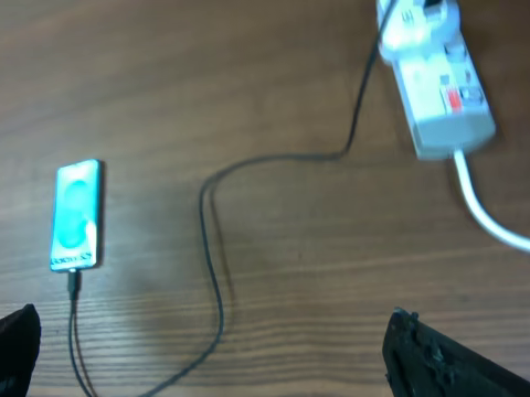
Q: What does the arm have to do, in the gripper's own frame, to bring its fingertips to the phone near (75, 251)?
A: left by 0.173 m / down by 0.175 m / forward by 0.304 m
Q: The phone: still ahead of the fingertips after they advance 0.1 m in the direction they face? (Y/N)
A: Y
